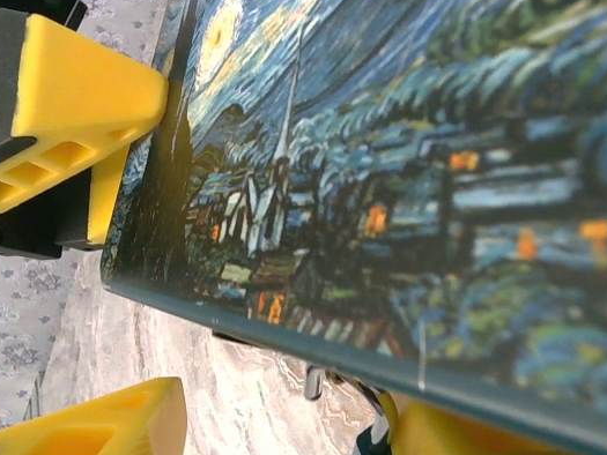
viewer distance to point column 320, row 27:
0.062 metres
point column 104, row 224 depth:
0.167 metres
point column 37, row 394 observed depth:
0.613 metres
